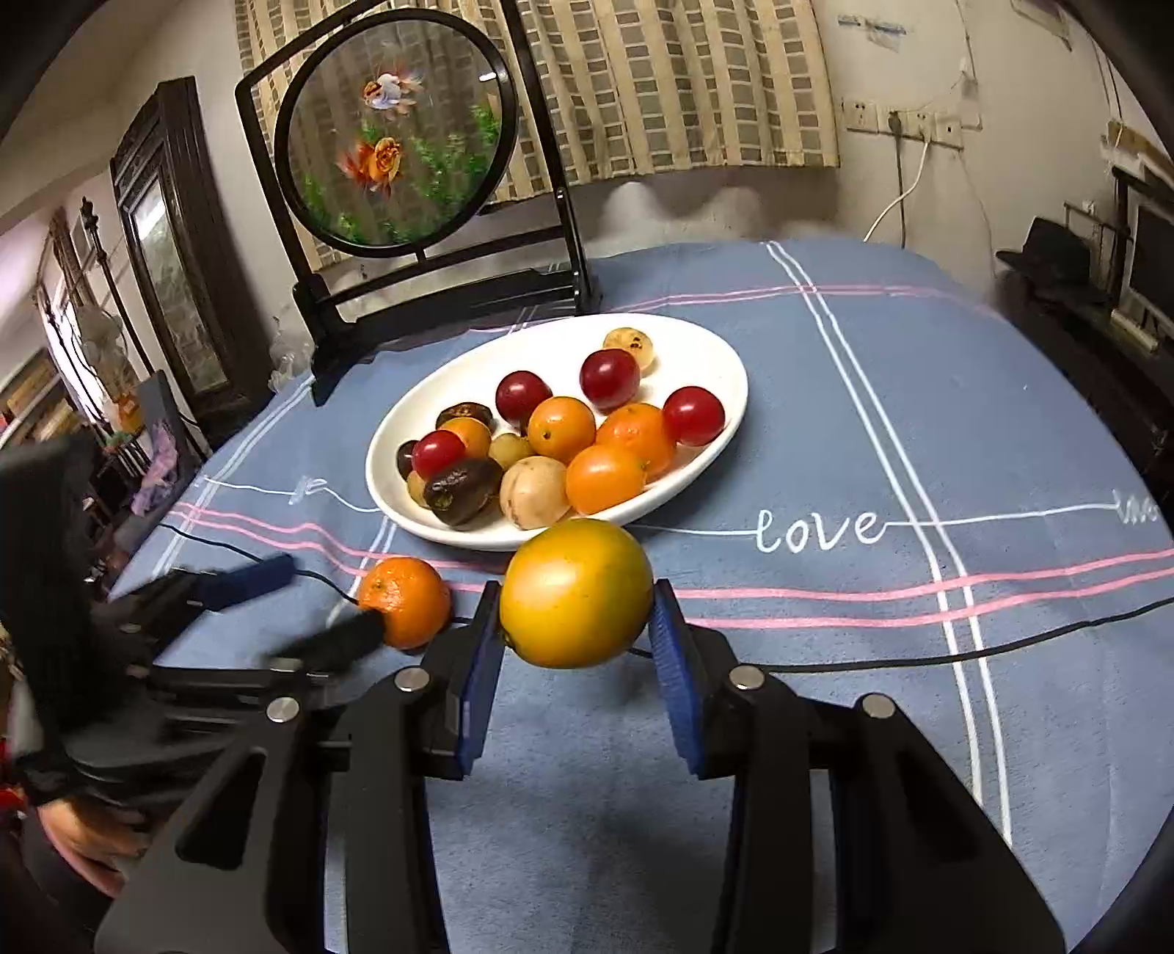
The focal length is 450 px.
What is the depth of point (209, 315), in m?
1.049
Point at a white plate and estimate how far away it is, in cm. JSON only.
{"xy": [690, 356], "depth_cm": 30.7}
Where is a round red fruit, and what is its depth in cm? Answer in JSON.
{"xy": [695, 415], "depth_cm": 21.2}
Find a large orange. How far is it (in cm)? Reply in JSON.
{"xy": [637, 425], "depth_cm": 22.8}
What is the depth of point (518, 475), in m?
0.224
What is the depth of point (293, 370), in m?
1.226
